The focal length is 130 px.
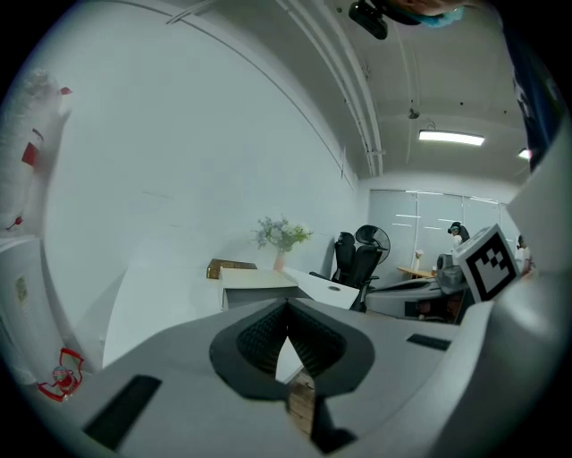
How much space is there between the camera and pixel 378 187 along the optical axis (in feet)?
9.15

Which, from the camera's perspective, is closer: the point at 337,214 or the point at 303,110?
the point at 303,110

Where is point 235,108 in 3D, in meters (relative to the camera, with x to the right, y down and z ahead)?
(-0.298, -0.716, 0.613)

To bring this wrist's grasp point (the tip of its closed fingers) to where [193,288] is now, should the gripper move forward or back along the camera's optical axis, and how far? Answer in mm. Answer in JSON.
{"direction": "forward", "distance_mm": 282}

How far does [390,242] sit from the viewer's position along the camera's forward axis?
2.26m

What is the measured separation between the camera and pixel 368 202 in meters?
2.88

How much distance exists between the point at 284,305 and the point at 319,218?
1.47 metres

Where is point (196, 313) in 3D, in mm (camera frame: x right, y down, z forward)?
(-230, 215, 276)

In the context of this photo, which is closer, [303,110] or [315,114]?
[303,110]

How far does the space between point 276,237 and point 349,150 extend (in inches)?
108.08

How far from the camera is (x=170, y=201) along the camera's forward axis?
18.42 inches

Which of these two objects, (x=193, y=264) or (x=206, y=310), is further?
(x=193, y=264)

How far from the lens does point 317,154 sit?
1.37 metres

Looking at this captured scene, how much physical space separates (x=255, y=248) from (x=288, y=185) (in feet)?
1.82

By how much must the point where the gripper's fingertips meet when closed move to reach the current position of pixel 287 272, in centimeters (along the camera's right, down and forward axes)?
(0.1, 22.5, 74.4)

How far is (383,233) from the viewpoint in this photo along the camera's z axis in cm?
236.5

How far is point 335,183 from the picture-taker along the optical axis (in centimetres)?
182.3

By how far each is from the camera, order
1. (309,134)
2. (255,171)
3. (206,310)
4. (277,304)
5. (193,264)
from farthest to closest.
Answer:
(309,134), (255,171), (193,264), (206,310), (277,304)

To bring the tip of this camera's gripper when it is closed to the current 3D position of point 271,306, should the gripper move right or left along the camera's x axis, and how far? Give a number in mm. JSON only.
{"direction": "left", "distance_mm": 19}

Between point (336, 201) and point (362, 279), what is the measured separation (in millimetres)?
1164

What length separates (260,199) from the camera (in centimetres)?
84.8

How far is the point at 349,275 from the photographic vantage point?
1.10m

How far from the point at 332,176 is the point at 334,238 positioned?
0.90 m

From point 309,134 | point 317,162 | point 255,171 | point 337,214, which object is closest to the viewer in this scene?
point 255,171

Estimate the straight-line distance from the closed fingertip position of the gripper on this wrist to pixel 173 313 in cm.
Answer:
34.9

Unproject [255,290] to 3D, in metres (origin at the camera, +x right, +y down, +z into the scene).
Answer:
(-0.091, 0.180, 0.375)

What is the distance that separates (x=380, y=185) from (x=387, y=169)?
0.49 meters
